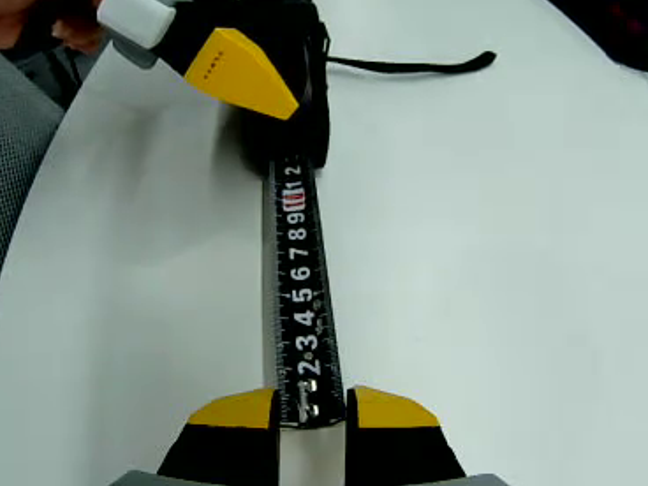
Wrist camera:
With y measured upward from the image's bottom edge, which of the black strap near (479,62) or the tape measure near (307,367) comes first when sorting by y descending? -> the black strap
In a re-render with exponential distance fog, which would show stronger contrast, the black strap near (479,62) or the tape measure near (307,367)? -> the tape measure
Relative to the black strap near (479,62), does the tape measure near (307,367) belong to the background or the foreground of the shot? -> the foreground
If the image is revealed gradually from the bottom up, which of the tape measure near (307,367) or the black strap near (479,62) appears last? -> the black strap
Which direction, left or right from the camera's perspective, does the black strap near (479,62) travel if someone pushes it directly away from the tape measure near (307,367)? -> right
